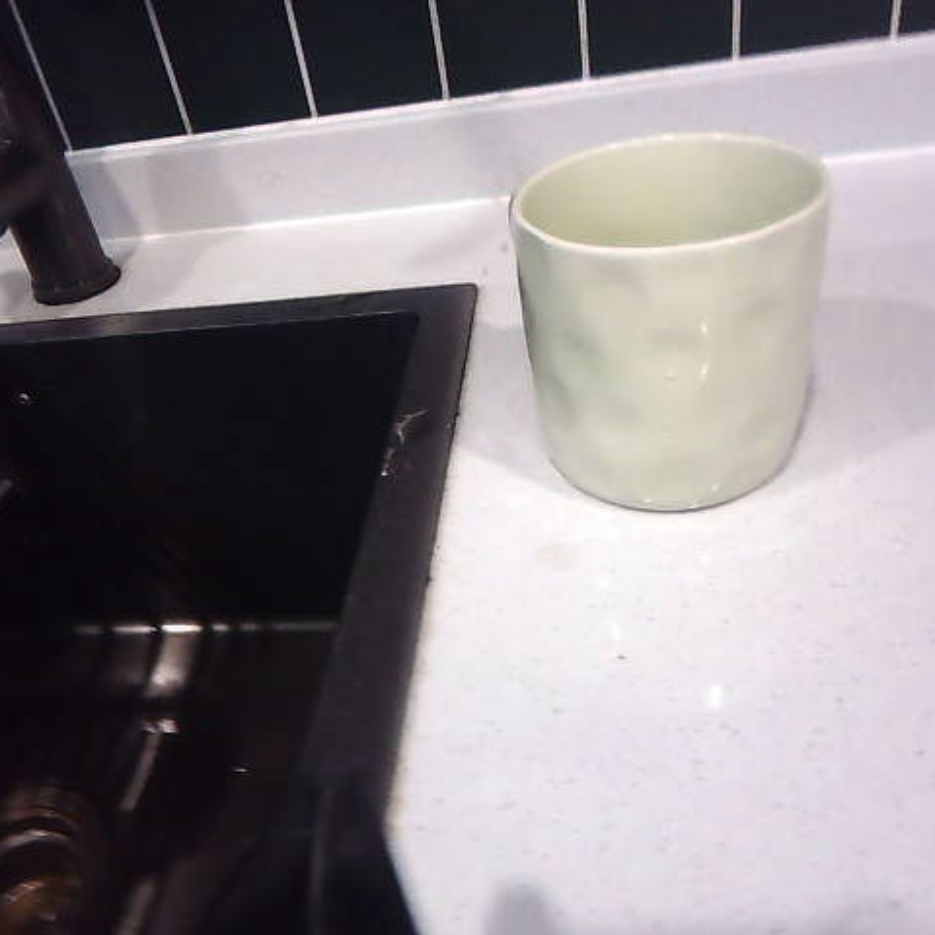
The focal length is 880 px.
Please work out how wide the mug is.
[1] 151 mm
[2] 83 mm
-> 2
longest dimension the mug
[1] 55 mm
[2] 82 mm
[3] 183 mm
[4] 123 mm
-> 4
